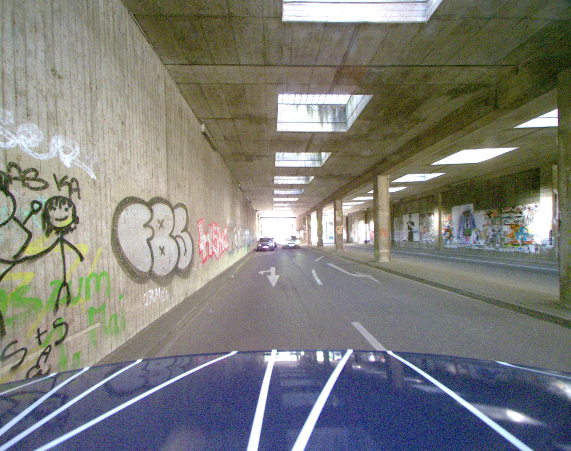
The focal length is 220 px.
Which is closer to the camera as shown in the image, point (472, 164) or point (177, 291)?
point (177, 291)

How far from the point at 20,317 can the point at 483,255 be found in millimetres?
19814

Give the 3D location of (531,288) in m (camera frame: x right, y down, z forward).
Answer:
(6.83, 1.76, 6.53)

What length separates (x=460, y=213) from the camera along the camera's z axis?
16.7 m

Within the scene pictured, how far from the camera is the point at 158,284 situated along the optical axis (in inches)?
155

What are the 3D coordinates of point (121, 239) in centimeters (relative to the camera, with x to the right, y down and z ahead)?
(-232, 19, 302)

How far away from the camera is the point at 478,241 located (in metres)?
15.3

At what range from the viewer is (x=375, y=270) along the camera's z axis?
969 cm

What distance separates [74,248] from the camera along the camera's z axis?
230 cm

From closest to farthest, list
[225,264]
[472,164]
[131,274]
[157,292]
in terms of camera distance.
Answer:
[131,274] → [157,292] → [225,264] → [472,164]

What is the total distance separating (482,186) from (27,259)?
19.9 metres

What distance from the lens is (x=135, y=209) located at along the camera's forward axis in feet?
11.3

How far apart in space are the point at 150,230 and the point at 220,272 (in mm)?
5244

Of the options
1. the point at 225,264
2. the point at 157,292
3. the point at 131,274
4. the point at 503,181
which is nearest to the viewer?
the point at 131,274

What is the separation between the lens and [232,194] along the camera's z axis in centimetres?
1234

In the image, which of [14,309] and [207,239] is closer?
[14,309]

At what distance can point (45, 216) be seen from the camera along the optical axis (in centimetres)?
200

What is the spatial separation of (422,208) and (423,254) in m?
5.22

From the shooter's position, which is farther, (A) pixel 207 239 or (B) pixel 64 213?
(A) pixel 207 239

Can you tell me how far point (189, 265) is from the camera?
552 cm

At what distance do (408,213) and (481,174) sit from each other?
8901mm

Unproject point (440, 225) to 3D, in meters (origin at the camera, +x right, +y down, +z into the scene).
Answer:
(12.08, 0.08, 18.31)

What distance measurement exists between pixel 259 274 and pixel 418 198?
17741mm
